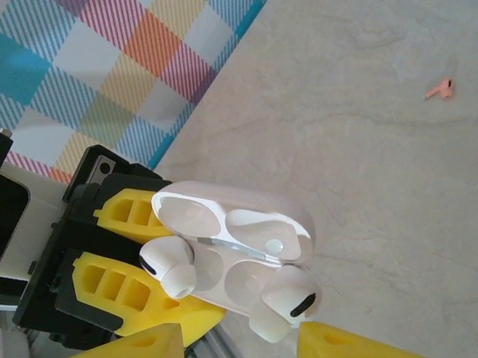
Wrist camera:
(1) Scanning the image column by column from right to left, which do you reach first, the small salmon-pink earbud at (446, 87) or the white earbud at (166, 257)?
Solution: The small salmon-pink earbud
(2) Taking the top-left corner as the origin, which would have the maximum y pixel coordinate, the small salmon-pink earbud at (446, 87) or the white earbud at (166, 257)?
Solution: The white earbud
(3) Would shoving the white earbud at (166, 257) leftward bring it closer to the middle of the picture?
Solution: No
